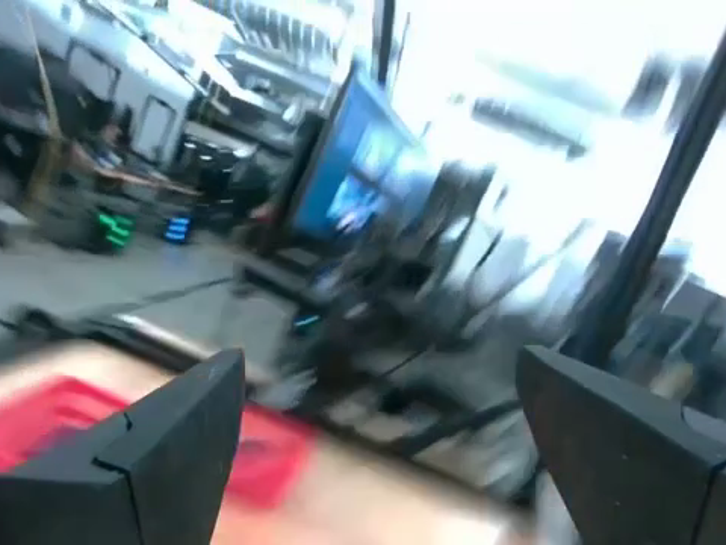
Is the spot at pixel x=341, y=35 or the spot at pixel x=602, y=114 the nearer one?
The spot at pixel x=602, y=114.
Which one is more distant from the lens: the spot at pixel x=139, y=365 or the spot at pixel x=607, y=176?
The spot at pixel x=607, y=176.
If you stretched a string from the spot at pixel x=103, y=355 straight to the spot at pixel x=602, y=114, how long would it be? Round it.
About 4.0 m.
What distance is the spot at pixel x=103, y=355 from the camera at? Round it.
About 0.7 m.
